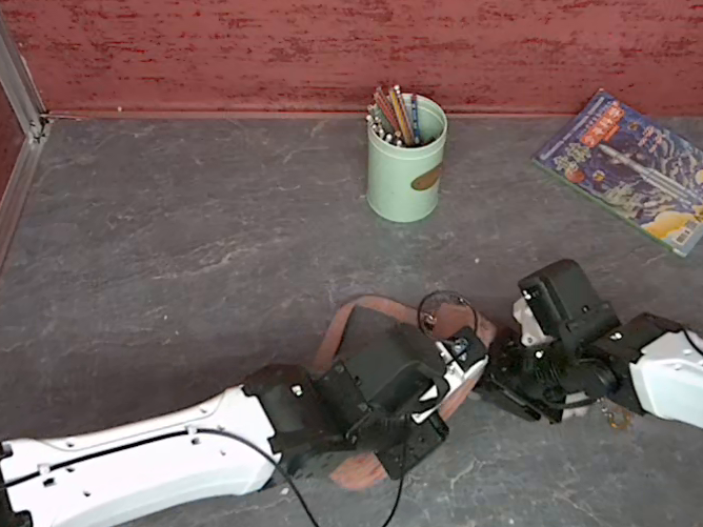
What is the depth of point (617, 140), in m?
1.197
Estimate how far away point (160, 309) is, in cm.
100.9
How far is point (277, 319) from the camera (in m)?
0.998
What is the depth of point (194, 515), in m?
0.847
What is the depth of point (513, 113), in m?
1.264
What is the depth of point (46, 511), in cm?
43.7
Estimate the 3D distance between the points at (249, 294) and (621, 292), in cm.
50.4
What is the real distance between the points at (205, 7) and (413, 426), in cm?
68.4
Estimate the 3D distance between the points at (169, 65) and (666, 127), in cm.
78.5
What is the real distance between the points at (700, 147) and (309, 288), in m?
0.647
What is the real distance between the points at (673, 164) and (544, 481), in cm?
54.0
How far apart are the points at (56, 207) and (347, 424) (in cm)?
70.1
